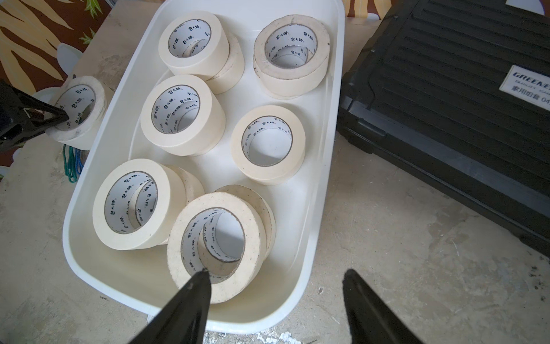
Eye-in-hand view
Sweeping the gripper from the image's right edge toward its left edge, which object does it meet first, the top roll at pixel 293,42 or the art tape roll at pixel 83,97?
The top roll.

Which half of the frame is the worse place to drop a tool that must not touch the art tape roll at pixel 83,97, right or left?
Left.

Sorting by position in the frame with the highest in the image listed first, which of the top roll at pixel 293,42 or the art tape roll at pixel 83,97 comes first?
The top roll.

